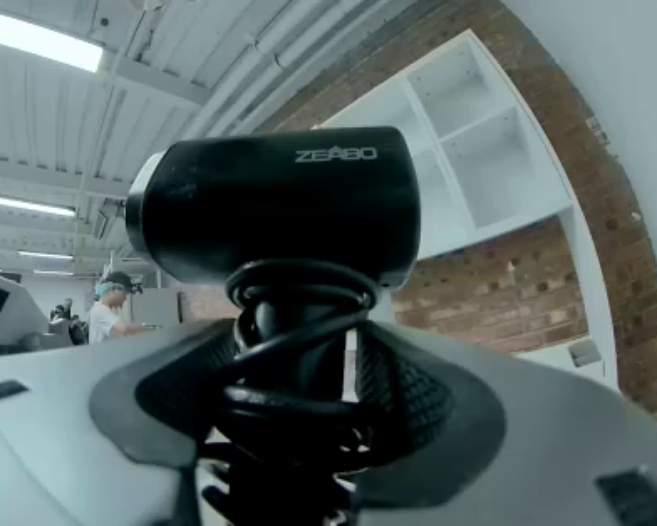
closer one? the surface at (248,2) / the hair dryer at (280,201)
Should be the hair dryer at (280,201).
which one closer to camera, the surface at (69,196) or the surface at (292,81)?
The surface at (292,81) sits closer.
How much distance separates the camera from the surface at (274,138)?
Looks like 0.096m.
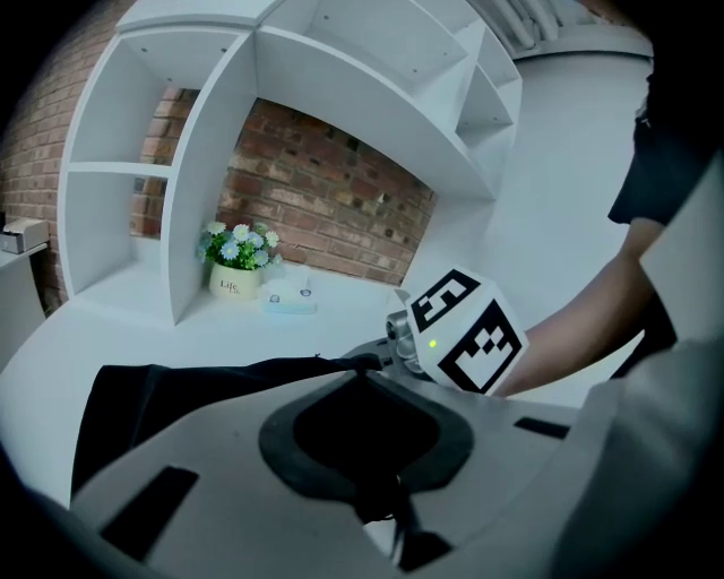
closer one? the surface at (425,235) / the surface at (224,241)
Should be the surface at (224,241).
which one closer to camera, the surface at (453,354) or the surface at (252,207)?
The surface at (453,354) sits closer.
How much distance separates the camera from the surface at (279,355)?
Looks like 0.276m.
